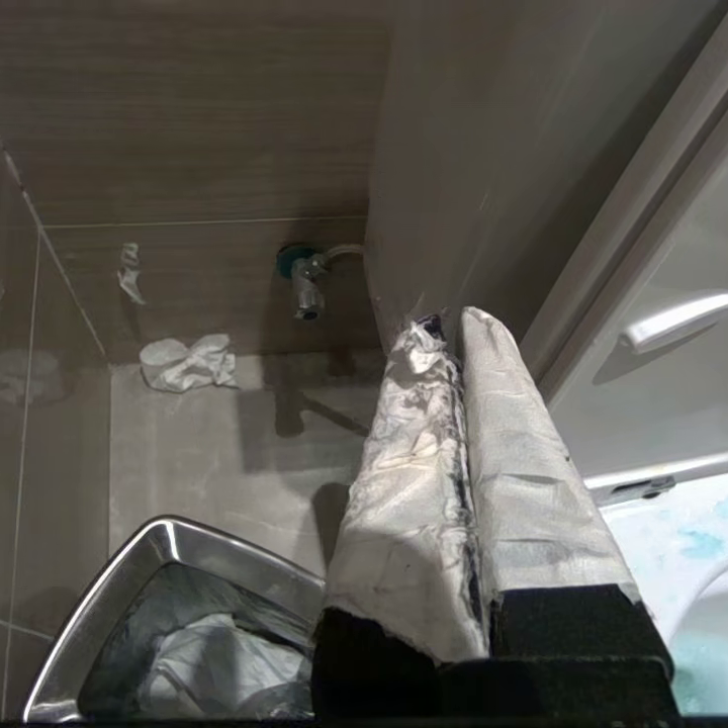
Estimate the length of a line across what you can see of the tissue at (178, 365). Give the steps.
Real size ≈ 11.2 cm
Endpoints: (142, 369), (234, 360)
Size in the image = √((234 - 142)² + (369 - 360)²) = 92 px
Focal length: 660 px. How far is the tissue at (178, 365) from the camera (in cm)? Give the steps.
Depth = focal length · real size / size in the image = 660 · 11.2 / 92 = 80.3 cm
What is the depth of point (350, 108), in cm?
54.5
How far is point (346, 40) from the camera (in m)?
0.490
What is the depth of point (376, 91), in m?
0.538
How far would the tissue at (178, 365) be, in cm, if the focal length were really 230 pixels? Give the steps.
Depth = focal length · real size / size in the image = 230 · 11.2 / 92 = 28.0 cm
